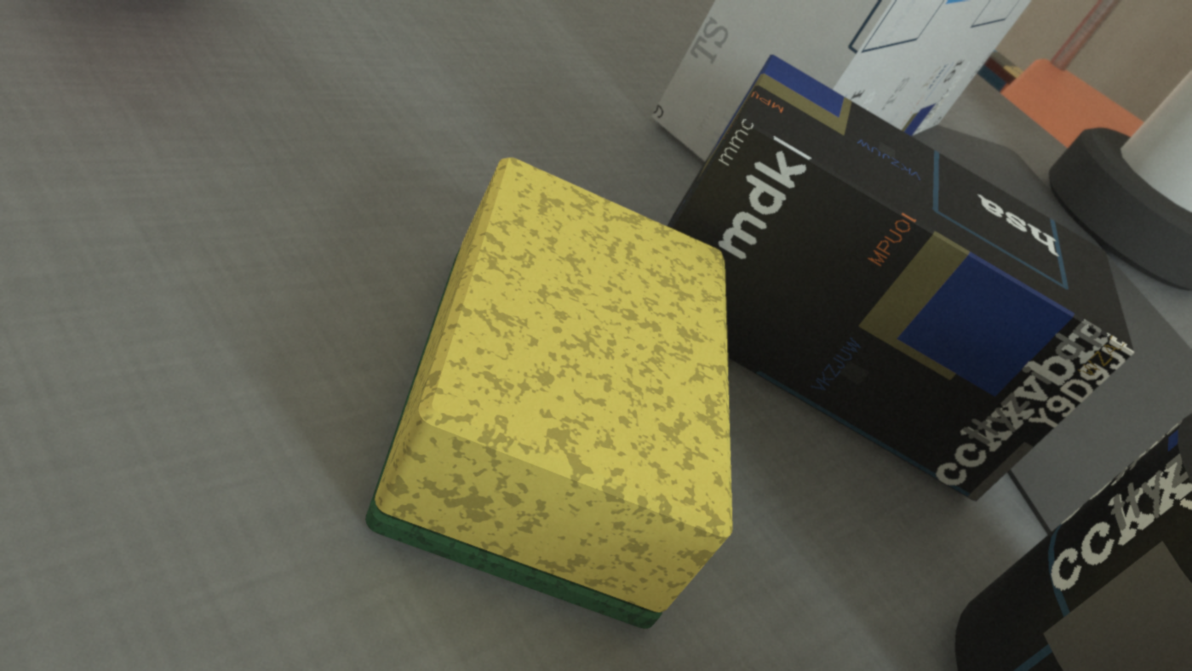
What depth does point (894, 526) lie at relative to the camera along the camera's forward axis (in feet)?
0.980

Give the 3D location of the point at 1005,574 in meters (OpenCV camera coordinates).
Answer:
(0.106, 0.062, 0.266)

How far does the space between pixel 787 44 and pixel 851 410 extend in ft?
0.476

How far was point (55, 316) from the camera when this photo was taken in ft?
0.730

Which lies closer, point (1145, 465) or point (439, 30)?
point (1145, 465)

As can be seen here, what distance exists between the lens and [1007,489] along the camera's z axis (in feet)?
1.116

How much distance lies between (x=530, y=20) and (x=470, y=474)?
292 millimetres

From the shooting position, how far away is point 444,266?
29.5cm

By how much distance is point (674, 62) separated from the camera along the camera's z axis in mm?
483

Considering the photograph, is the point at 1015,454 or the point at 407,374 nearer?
the point at 407,374

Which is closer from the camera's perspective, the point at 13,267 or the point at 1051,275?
the point at 13,267

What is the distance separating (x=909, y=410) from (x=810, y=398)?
1.18 inches

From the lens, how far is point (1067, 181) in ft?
1.866

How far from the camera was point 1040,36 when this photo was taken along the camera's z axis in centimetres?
276.4

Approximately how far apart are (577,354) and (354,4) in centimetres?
22.1

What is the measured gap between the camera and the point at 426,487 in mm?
207

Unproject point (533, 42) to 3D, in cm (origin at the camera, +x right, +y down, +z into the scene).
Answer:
(-2.6, -12.3, 43.0)

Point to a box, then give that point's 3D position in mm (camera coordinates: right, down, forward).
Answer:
[898, 283], at (86, -15, 291)
